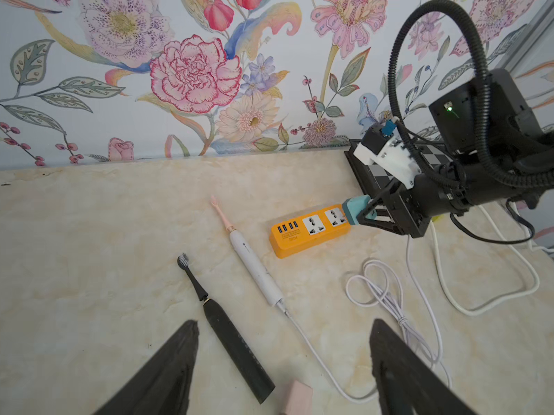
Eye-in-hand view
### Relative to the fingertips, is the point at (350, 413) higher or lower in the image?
lower

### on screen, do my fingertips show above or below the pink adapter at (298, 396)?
above

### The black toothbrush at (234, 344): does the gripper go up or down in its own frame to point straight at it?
down

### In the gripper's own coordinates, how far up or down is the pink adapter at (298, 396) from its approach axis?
21.6 cm down

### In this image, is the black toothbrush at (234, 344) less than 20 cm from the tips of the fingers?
nope

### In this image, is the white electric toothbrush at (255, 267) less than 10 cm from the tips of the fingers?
nope

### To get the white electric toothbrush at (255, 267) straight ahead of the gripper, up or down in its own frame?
down

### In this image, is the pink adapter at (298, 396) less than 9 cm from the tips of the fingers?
nope

